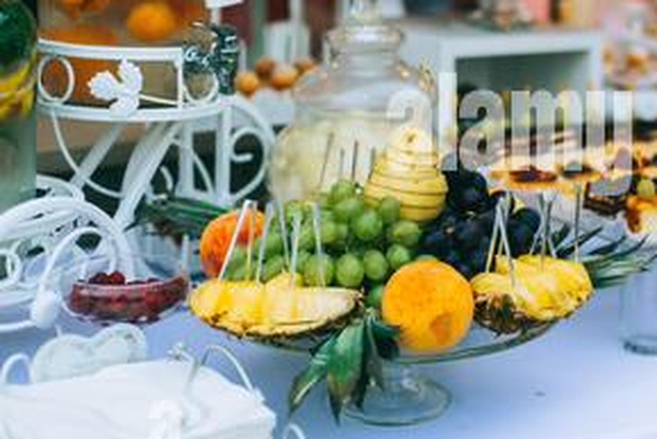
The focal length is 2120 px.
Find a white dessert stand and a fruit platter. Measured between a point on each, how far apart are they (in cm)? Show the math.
White dessert stand: at (157, 119), depth ≈ 205.6 cm
Fruit platter: at (392, 276), depth ≈ 188.9 cm
Difference across the image ≈ 27.6 cm
Depth difference = 205.6 - 188.9 = 16.7 cm
Distance = sqrt(difference across the image^2 + depth difference^2) = sqrt(27.6^2 + 16.7^2) = 32.3 cm
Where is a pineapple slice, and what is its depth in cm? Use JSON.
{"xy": [271, 308], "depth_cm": 184.8}
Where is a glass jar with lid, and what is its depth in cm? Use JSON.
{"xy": [351, 105], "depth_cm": 225.5}
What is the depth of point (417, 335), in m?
1.855
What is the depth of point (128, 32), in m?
2.058
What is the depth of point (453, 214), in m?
1.989
